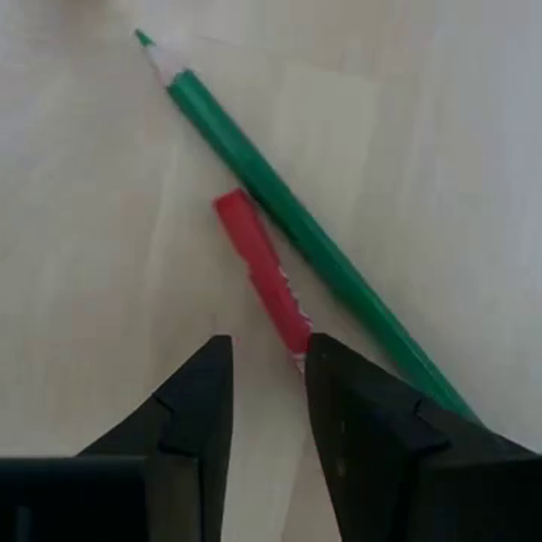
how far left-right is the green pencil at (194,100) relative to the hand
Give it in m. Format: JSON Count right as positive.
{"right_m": -0.016}
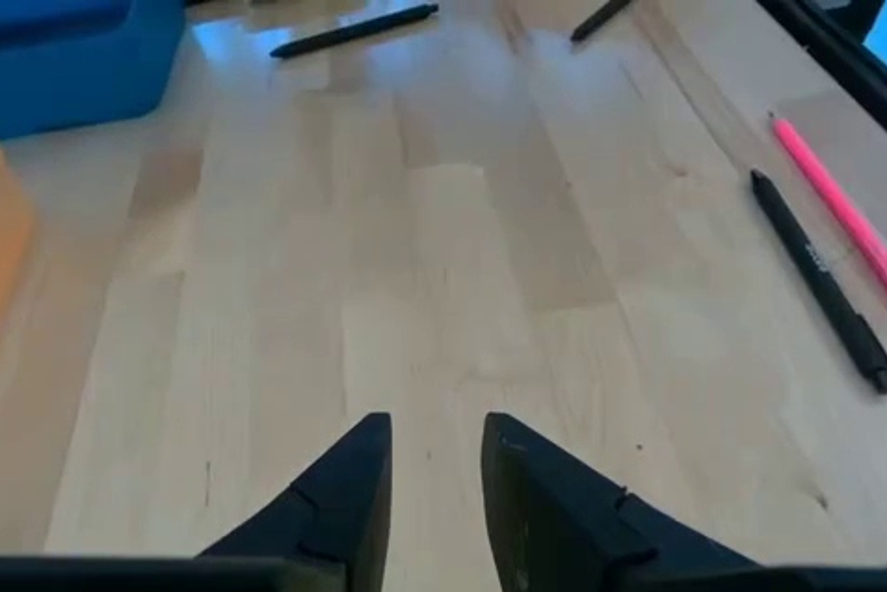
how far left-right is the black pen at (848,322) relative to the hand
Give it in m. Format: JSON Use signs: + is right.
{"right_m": 0.203}
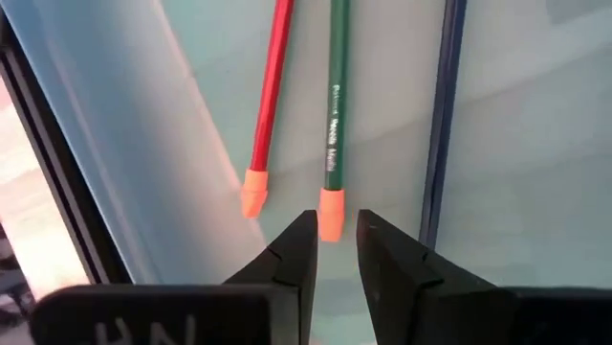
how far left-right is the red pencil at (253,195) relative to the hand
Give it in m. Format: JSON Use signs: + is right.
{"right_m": -0.036}
